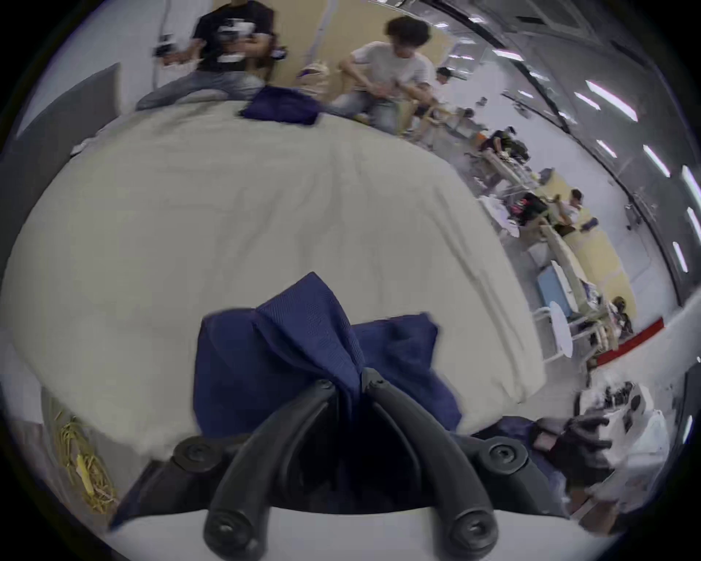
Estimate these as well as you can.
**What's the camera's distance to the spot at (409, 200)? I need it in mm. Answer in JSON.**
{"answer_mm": 534}

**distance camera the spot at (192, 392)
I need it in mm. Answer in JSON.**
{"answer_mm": 177}

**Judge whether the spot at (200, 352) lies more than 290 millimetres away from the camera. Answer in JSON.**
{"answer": false}

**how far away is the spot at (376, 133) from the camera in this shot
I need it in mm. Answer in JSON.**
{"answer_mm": 808}

